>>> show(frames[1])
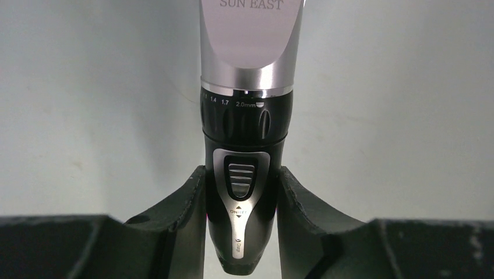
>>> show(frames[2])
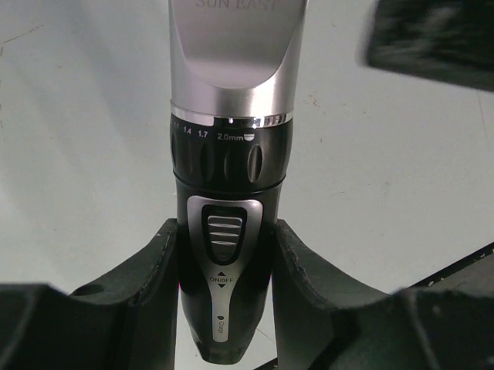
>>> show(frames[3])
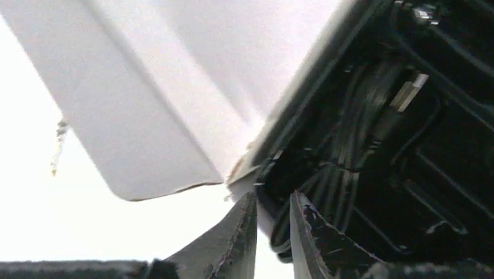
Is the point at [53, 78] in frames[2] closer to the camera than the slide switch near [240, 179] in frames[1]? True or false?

False.

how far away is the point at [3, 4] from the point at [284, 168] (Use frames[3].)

20.3 cm.

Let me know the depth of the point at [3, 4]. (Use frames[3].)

23.7 cm.

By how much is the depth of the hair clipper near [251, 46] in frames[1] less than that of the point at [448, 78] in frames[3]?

4.1 cm.

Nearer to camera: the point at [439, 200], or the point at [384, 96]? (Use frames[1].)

The point at [384, 96].

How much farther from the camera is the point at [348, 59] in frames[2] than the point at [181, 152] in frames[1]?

5.2 cm.

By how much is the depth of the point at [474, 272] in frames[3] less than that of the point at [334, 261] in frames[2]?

24.8 cm.

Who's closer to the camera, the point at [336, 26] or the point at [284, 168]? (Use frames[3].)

The point at [336, 26].

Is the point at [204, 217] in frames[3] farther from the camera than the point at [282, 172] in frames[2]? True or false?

True.

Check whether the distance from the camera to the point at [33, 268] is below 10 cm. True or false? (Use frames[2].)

False.

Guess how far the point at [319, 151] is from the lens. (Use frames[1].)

19.9 cm.

